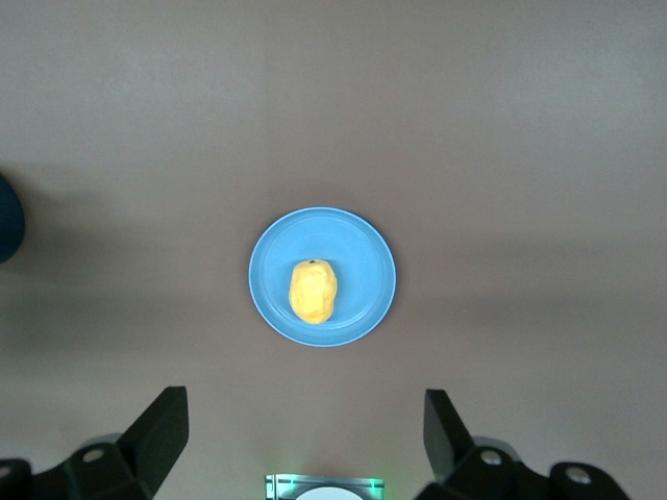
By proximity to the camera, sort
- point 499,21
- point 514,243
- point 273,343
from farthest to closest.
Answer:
point 273,343
point 514,243
point 499,21

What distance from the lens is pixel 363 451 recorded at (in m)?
0.635

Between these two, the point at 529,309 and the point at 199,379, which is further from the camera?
the point at 199,379

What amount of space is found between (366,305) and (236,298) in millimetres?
187

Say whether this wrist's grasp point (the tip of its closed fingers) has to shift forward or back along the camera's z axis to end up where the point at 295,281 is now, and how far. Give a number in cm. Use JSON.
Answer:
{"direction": "forward", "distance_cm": 36.0}

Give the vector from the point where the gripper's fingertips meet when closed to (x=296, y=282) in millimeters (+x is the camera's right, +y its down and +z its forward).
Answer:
(-40, -20, 358)

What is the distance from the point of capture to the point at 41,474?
0.107 m

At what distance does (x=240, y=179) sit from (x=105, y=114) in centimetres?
19.5

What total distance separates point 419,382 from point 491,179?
30.9cm

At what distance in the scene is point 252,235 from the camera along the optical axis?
558 millimetres

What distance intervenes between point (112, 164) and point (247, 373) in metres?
0.354

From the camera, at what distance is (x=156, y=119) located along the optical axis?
0.525 m

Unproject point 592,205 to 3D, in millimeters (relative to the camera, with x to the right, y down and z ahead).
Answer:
(337, -60, 525)

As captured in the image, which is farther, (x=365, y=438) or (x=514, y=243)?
(x=365, y=438)

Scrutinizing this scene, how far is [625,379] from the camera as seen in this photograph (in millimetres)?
583

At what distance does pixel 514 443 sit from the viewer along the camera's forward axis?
0.618 metres

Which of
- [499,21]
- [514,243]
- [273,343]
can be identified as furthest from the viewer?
[273,343]

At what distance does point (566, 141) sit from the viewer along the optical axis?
507 millimetres

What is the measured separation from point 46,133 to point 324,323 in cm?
45.7

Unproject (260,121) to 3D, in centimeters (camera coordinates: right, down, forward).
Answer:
(-9.8, -16.8, 52.0)

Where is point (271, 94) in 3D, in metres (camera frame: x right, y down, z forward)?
(-0.082, -0.200, 0.511)

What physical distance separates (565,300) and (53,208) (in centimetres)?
72.9

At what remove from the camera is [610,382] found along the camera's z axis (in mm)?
586

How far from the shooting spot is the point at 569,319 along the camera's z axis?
56.5 cm

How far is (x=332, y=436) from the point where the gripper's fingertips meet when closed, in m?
0.521

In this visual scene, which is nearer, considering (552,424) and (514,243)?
(514,243)

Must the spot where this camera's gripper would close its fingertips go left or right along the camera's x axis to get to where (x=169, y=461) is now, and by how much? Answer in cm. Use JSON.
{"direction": "left", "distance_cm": 4.5}
